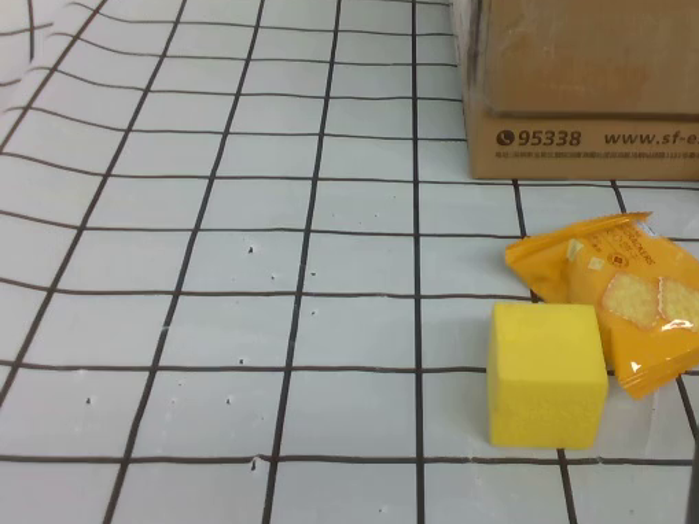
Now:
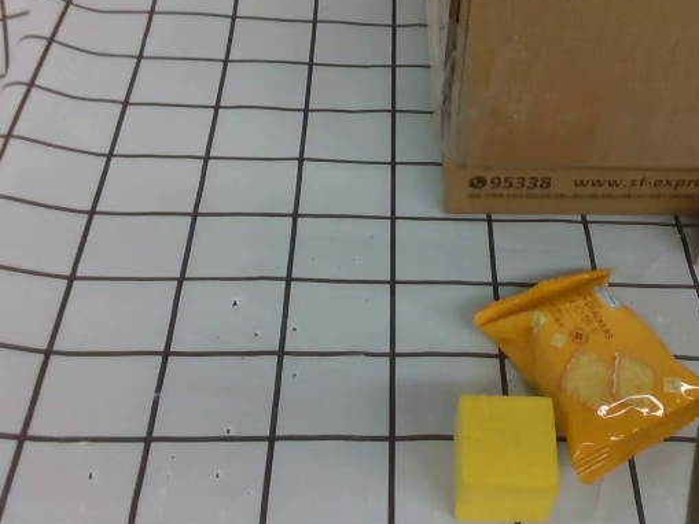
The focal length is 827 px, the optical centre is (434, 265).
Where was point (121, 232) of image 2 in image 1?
[136, 191]
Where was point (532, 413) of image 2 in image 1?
[573, 318]
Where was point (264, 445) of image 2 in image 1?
[279, 374]
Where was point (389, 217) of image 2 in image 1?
[412, 181]
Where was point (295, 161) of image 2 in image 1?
[316, 136]
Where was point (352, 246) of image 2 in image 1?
[374, 205]
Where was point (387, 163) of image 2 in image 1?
[409, 139]
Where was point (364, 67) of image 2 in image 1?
[385, 65]
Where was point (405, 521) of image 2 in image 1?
[435, 447]
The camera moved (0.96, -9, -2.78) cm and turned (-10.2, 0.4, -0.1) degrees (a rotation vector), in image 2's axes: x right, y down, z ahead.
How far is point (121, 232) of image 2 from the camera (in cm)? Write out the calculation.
In image 1: (136, 191)
Lens distortion: small
With the camera's turn undone = (136, 191) rotated by (10.2, -0.4, 0.1) degrees = (120, 38)
Parallax in y = 38 - 232 = -194 px
Pixels from centre = 38 - 265 = -227 px
Depth = (focal length × move down - pixels from centre × move ahead) / parallax = (827 × (-9) - (-227) × (-2.78)) / (-194) = (-7443 - 631.06) / (-194) = -8074.06 / (-194) = 41.6 cm
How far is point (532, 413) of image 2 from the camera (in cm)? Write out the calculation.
In image 1: (573, 318)
Lens distortion: small
With the camera's turn undone = (573, 318) rotated by (10.2, -0.4, 0.1) degrees = (568, 171)
Parallax in y = 171 - 413 = -242 px
Pixels from centre = 171 - 265 = -94 px
Depth = (focal length × move down - pixels from centre × move ahead) / parallax = (827 × (-9) - (-94) × (-2.78)) / (-242) = (-7443 - 261.32) / (-242) = -7704.32 / (-242) = 31.8 cm
